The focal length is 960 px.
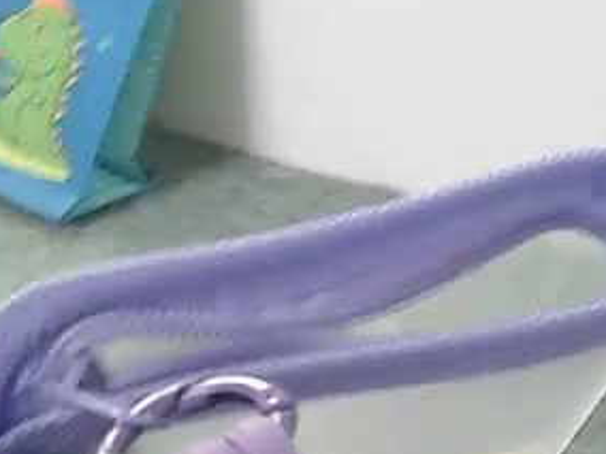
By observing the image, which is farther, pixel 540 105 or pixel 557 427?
pixel 540 105

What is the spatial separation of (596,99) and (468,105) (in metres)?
0.077

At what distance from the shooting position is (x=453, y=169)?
583mm

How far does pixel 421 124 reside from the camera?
58.3 centimetres

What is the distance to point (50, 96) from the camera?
60.2cm

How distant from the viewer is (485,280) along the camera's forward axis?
0.522 meters

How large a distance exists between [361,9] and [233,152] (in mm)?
147

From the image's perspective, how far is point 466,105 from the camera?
561 mm

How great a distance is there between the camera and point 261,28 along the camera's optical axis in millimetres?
625

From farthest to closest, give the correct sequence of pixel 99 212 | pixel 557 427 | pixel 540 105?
pixel 99 212, pixel 540 105, pixel 557 427

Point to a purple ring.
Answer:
(195, 433)

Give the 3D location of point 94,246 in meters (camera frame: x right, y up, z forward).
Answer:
(-0.119, -0.012, 0.567)

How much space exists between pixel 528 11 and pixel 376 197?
15.0cm

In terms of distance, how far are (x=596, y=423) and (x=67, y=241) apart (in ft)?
1.044

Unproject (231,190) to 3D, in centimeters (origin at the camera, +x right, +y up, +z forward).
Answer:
(-4.5, 2.3, 62.3)

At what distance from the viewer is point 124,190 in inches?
23.89

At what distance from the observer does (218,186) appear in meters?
0.627

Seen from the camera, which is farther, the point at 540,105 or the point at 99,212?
the point at 99,212
